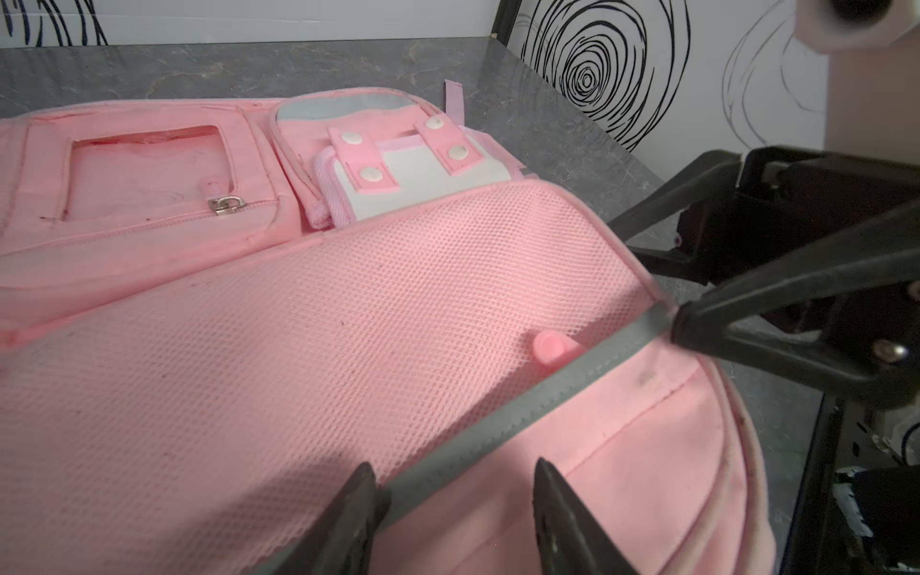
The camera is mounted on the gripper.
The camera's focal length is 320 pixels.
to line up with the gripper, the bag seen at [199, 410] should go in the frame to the right.
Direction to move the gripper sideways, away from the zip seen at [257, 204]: right.
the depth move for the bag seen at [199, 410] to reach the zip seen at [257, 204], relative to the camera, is farther
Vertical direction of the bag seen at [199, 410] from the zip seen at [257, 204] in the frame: down
